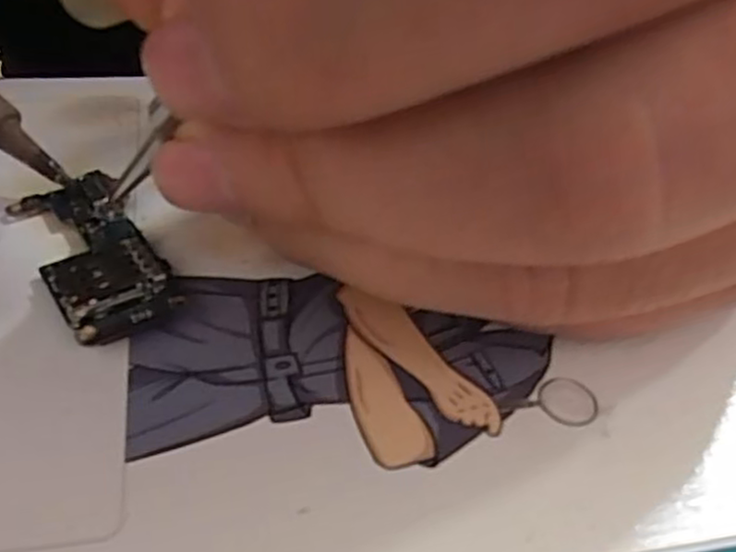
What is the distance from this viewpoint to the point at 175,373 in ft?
0.308

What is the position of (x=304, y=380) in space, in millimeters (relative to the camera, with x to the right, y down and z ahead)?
(-9, 14, 94)

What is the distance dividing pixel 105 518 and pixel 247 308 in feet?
0.116

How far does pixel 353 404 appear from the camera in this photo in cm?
9.2

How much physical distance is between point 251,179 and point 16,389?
0.141 feet

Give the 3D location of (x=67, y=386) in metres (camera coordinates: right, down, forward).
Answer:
(-0.039, 0.014, 0.091)

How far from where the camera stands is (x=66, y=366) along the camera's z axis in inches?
3.67

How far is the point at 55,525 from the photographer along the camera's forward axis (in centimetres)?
7.6

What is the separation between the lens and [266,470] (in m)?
0.084

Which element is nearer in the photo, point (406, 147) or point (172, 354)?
point (406, 147)

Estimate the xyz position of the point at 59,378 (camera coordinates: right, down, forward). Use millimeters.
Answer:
(-41, 14, 92)

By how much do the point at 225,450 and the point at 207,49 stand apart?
0.048 metres

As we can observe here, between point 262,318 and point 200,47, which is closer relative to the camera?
point 200,47

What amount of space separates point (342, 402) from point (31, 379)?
4.1 centimetres

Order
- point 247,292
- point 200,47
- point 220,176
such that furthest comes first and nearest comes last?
point 247,292, point 220,176, point 200,47

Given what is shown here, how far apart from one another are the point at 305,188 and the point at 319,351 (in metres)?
0.031

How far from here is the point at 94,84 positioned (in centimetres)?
14.3

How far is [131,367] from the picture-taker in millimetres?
94

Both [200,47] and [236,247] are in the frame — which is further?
[236,247]

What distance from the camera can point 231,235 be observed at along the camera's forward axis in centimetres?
11.3

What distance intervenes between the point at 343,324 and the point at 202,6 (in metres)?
0.053

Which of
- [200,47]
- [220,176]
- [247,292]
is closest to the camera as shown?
[200,47]

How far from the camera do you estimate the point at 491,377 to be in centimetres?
9.6
